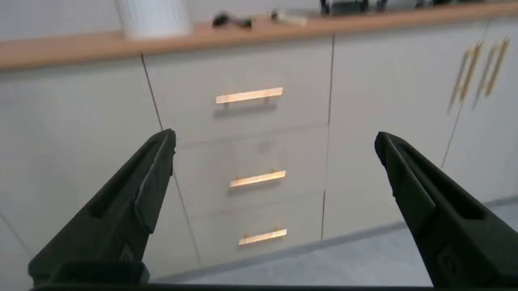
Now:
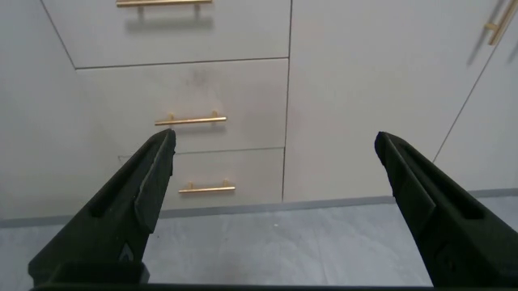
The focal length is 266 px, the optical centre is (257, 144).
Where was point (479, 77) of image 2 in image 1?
[456, 120]
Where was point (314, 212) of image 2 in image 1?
[350, 244]
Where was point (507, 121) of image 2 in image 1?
[481, 149]
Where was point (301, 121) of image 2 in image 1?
[336, 169]
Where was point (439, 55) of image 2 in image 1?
[428, 109]
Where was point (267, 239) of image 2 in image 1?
[319, 274]
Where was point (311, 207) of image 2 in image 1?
[345, 241]
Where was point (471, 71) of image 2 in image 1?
[450, 117]
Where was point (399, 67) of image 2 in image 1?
[403, 121]
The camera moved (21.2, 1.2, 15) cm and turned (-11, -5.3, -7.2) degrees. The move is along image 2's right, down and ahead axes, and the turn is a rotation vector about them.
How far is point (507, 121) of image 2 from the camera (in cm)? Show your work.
In image 1: (481, 149)
Lens distortion: small
With the camera's turn undone = (481, 149) rotated by (11, 5.3, 7.2) degrees = (529, 128)
Shift in x = 529 - 507 = 22 px
Pixels from centre = 529 - 257 = 272 px
Depth = (focal length * move right - pixels from centre * move ahead) / shift = (266 * 21.2 - 272 * 15) / 22 = (5639.2 - 4080) / 22 = 1559.2 / 22 = 70.9 cm
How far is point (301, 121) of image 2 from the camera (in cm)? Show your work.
In image 1: (336, 169)
Lens distortion: small
With the camera's turn undone = (336, 169) rotated by (11, 5.3, 7.2) degrees = (363, 129)
Shift in x = 363 - 301 = 62 px
Pixels from centre = 363 - 257 = 106 px
Depth = (focal length * move right - pixels from centre * move ahead) / shift = (266 * 21.2 - 106 * 15) / 62 = (5639.2 - 1590) / 62 = 4049.2 / 62 = 65.3 cm
